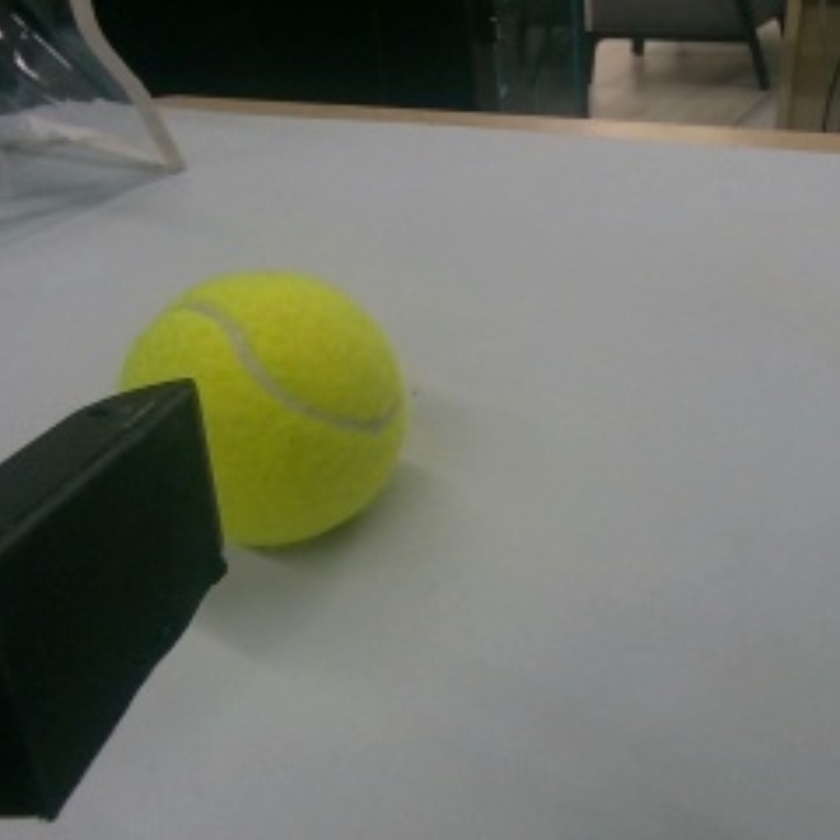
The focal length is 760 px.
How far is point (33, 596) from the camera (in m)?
0.060
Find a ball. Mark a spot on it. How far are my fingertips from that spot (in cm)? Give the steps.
Where the fingertips would meet: at (590, 463), depth ≈ 11.2 cm
Ball: at (264, 407), depth ≈ 16.0 cm
Ahead = object depth − fingertip depth = 16.0 − 11.2 = 4.8 cm
Right of the fingertips ≈ -6.5 cm
Down from the fingertips ≈ -0.9 cm
Straight-line distance = √(ahead² + right² + down²) = √(4.8² + (-6.5)² + (-0.9)²) = 8.1 cm
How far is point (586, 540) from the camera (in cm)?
18.8
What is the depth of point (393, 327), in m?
0.286
